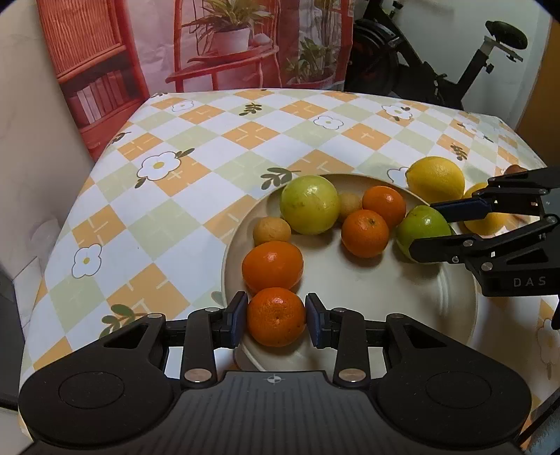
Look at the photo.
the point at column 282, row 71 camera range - 0.90 m.
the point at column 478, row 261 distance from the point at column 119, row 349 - 0.18 m.
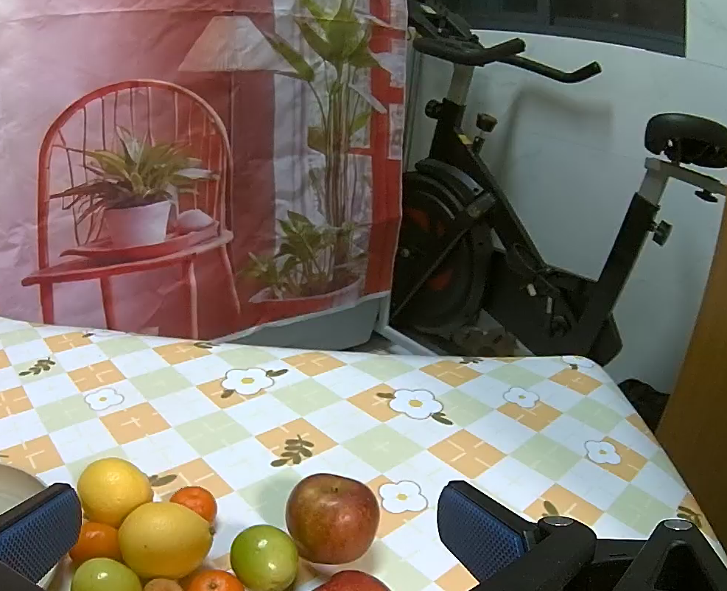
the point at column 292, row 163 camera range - 1.24 m.
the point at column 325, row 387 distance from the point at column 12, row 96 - 0.75 m.
